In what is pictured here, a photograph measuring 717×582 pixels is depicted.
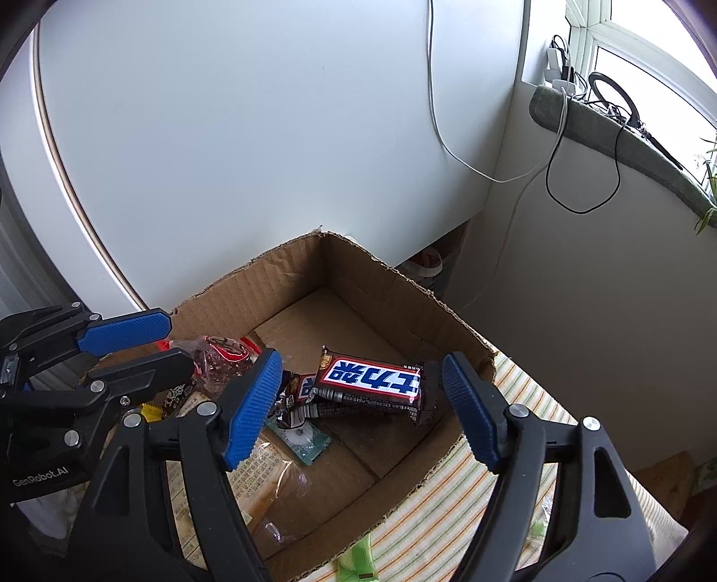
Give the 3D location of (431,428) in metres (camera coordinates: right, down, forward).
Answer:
(0.049, 0.100, 0.165)

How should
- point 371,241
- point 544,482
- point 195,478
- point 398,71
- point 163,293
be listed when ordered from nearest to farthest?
point 195,478 → point 544,482 → point 163,293 → point 398,71 → point 371,241

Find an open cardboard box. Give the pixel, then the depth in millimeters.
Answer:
(278, 278), 212 millimeters

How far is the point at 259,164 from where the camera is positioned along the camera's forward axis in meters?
0.197

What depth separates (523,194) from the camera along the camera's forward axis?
0.459 meters

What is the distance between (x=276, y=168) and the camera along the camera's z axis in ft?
0.689

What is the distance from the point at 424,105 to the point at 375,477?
36.1 centimetres

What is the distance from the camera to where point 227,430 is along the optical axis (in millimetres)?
65

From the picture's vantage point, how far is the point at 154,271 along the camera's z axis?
17.9cm

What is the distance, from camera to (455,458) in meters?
0.153

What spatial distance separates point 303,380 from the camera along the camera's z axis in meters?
0.169

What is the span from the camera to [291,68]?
0.514 ft

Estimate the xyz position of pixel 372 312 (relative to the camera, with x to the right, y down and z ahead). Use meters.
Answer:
(0.009, 0.024, 0.217)

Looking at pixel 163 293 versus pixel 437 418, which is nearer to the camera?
pixel 437 418

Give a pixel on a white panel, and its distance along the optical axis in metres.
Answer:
[247,134], 0.173 metres

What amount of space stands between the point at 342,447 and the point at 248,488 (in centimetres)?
7.1

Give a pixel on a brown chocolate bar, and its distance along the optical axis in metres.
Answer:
(368, 381), 0.147 metres

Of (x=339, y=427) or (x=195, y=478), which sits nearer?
(x=195, y=478)

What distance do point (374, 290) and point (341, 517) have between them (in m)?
0.160

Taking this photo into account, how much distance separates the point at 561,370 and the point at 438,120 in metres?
0.637

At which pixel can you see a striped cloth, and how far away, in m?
(448, 493), 0.137 m

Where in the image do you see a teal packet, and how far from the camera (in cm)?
(305,441), 15.8 cm
